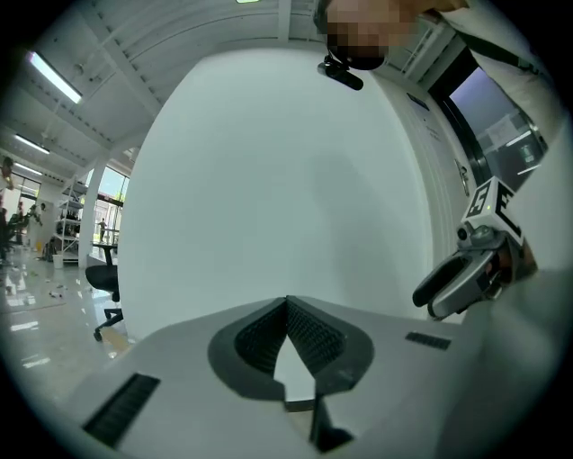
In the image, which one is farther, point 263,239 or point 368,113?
point 368,113

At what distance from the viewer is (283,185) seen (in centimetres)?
45.0

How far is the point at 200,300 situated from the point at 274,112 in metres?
0.833

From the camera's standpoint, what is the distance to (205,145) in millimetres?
478

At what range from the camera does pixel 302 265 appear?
410 millimetres

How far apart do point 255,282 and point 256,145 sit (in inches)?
19.77

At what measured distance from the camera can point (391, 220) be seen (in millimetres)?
447

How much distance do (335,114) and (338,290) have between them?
30.32 inches

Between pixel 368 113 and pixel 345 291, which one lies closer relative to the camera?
pixel 345 291

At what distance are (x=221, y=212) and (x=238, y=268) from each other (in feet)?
0.639

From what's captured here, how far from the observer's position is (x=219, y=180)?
45.1cm

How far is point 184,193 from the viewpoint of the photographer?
1.453 feet

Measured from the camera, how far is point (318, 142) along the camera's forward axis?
488mm

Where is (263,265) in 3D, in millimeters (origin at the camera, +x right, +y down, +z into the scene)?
(-72, 113, 407)

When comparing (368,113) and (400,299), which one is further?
(368,113)

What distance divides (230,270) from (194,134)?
2.101 ft

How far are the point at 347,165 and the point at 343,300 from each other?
49.2 centimetres

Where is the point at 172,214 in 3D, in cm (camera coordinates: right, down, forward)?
(-43.8, -5.7, 42.9)

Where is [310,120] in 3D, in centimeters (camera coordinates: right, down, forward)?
(11.0, -49.4, 51.0)

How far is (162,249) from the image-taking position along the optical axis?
407mm

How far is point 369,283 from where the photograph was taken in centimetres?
40.8
